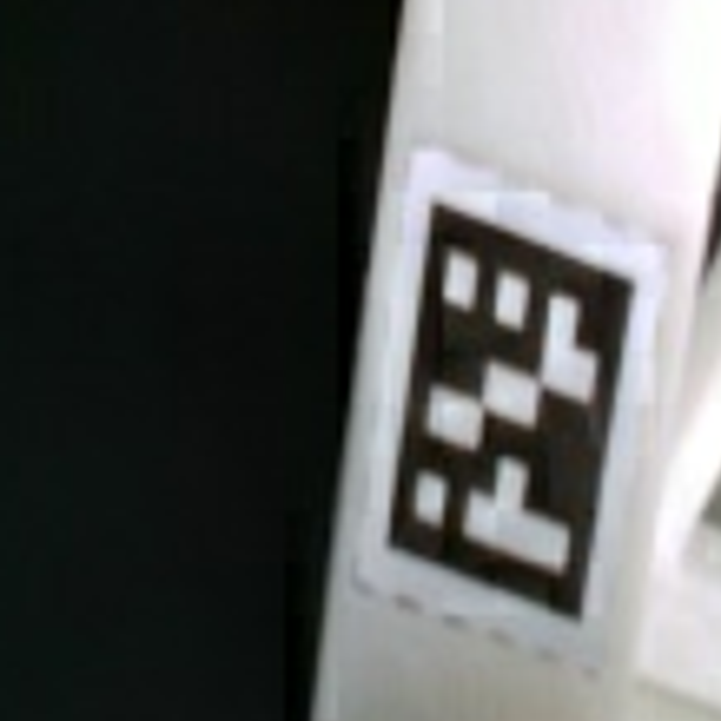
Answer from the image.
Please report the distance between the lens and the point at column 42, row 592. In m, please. 0.211
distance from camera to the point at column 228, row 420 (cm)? 20.4
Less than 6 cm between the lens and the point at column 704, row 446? No
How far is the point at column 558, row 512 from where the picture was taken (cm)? 9.9
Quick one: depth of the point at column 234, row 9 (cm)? 19.3
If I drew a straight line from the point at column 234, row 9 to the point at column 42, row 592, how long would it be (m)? 0.076
